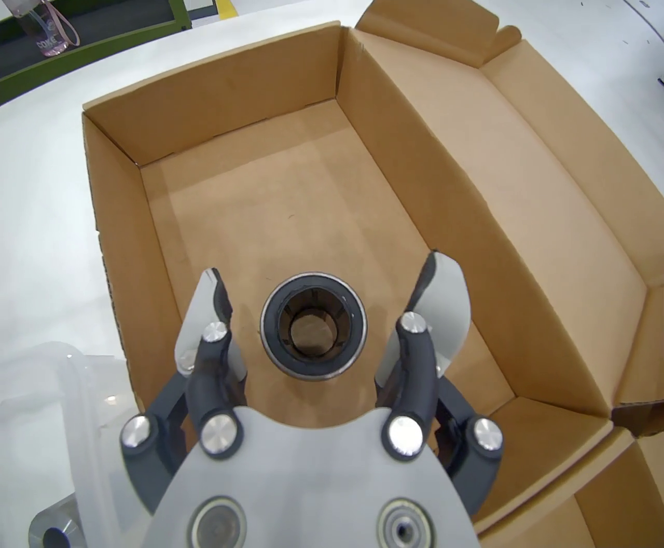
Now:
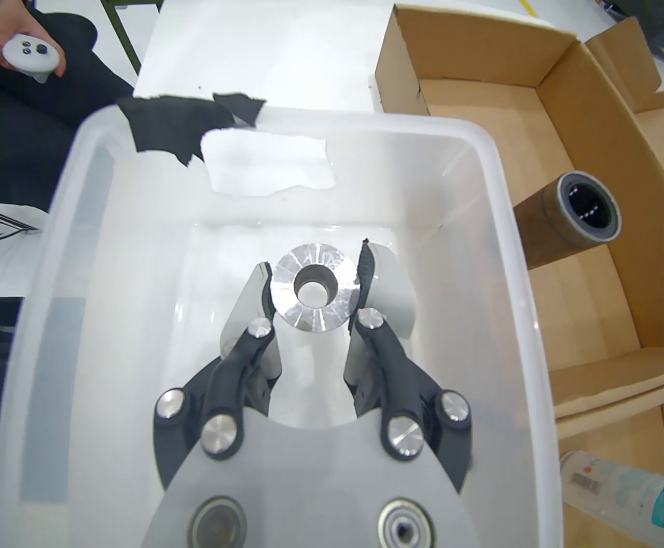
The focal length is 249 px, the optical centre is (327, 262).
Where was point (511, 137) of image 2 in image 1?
[305, 182]
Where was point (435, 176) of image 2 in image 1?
[100, 364]
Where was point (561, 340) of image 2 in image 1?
hidden
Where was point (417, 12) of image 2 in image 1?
[108, 100]
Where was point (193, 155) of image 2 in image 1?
out of view
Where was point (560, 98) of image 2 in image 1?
[356, 106]
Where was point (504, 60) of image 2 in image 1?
[269, 90]
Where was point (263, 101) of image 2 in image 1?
out of view
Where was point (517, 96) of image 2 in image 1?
[311, 120]
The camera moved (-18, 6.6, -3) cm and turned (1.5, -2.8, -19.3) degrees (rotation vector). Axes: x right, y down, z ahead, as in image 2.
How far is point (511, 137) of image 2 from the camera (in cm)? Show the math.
In image 1: (305, 182)
Lens distortion: too large to triangulate
Depth ≈ 24.9 cm
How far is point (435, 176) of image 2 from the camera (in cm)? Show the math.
In image 1: (100, 364)
Lens distortion: too large to triangulate
Depth ≈ 14.8 cm
